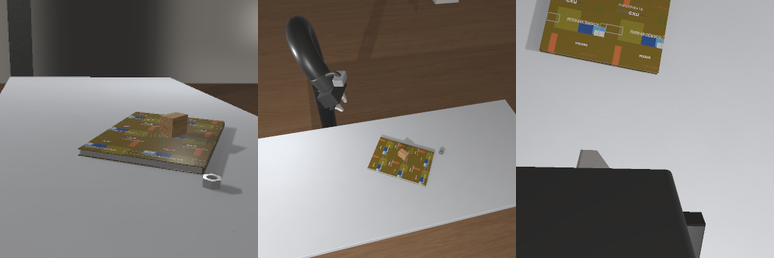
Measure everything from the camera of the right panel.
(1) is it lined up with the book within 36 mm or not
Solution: No.
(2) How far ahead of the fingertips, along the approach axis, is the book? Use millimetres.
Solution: ~301 mm.
